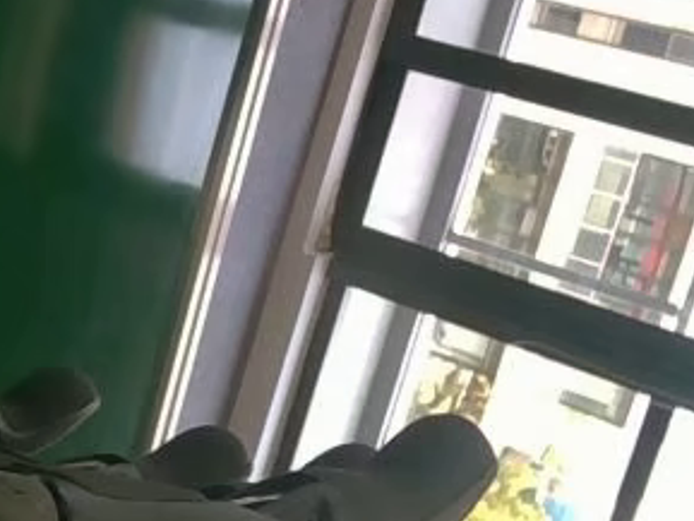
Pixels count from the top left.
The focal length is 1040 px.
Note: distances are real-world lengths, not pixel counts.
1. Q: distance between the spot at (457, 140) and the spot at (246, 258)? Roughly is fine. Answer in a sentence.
The estimated distance from the spot at (246, 258) to the spot at (457, 140) is 0.82 metres.
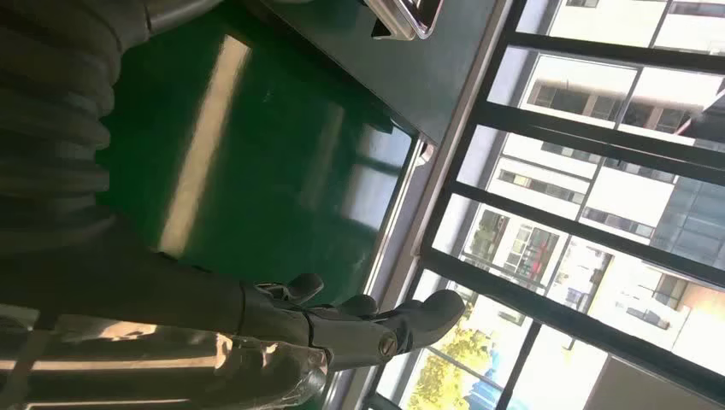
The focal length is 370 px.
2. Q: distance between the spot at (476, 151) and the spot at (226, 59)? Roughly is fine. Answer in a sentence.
The estimated distance from the spot at (226, 59) to the spot at (476, 151) is 2.52 metres.
